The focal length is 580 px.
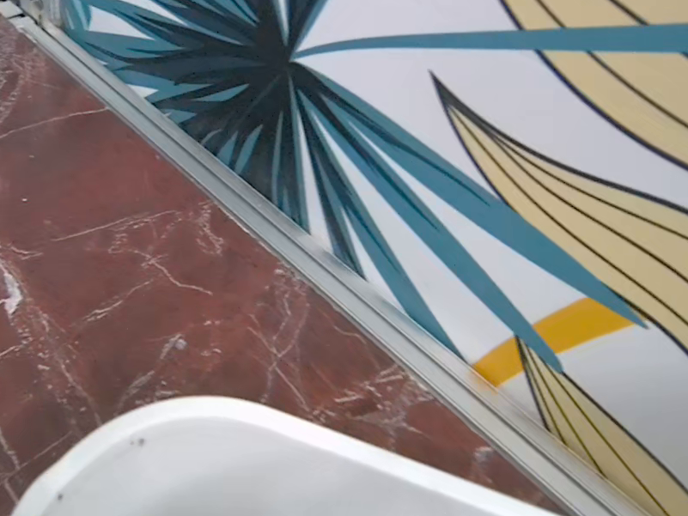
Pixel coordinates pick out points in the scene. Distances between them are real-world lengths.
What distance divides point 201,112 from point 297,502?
279mm

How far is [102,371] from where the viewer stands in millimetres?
217

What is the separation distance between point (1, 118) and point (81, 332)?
0.15 m

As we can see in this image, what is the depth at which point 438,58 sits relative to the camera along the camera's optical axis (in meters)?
0.27

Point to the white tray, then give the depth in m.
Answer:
(236, 446), 0.153 m

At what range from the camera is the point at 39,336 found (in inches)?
8.52

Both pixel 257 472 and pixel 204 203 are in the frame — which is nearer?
pixel 257 472

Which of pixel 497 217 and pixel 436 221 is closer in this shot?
pixel 497 217

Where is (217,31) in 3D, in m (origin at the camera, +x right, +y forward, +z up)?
(-0.076, 0.342, 0.128)

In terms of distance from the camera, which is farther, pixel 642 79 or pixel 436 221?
pixel 436 221

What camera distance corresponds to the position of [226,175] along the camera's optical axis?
0.38 meters

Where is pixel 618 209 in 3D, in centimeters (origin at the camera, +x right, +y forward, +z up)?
(9.5, 25.9, 1.8)

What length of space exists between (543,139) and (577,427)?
0.13 metres

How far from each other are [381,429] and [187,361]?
0.258 ft

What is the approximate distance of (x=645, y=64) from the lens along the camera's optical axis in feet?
0.76

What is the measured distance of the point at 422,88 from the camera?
28.3 centimetres

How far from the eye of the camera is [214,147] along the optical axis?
1.279ft

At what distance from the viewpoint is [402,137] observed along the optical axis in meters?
0.30
